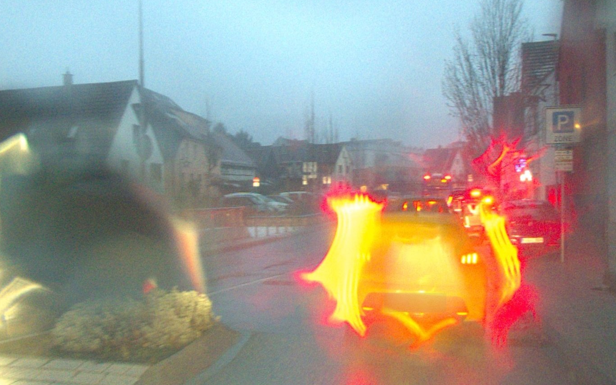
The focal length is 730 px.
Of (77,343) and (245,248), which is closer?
(77,343)

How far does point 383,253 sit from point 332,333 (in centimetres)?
107

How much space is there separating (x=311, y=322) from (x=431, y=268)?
73.3 inches

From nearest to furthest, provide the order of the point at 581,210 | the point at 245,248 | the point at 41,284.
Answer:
1. the point at 41,284
2. the point at 245,248
3. the point at 581,210

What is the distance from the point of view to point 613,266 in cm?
1281

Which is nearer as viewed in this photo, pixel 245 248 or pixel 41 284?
pixel 41 284

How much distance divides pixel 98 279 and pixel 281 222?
88.8 ft

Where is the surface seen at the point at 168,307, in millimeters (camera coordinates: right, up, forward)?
(-1567, -1231, 8063)

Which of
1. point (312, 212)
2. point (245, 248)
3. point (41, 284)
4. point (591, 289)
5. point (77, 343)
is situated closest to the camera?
point (77, 343)

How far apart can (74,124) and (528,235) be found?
3780 centimetres

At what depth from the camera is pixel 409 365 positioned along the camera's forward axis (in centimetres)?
817

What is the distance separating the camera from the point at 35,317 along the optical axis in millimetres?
9046

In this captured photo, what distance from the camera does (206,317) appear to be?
7.86m

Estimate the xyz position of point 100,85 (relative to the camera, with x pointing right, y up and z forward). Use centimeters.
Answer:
(-1470, 727, 5097)

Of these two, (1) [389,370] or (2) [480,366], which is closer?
(1) [389,370]

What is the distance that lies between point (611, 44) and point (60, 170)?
3543 cm

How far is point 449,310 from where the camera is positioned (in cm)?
823

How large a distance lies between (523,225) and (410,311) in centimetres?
1119

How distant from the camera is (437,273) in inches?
328

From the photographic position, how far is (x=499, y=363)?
7485 millimetres

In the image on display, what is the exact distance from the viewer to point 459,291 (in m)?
8.26

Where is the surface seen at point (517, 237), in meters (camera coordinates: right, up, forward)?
(5.34, -1.11, 18.85)

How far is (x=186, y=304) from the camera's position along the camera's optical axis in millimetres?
8031
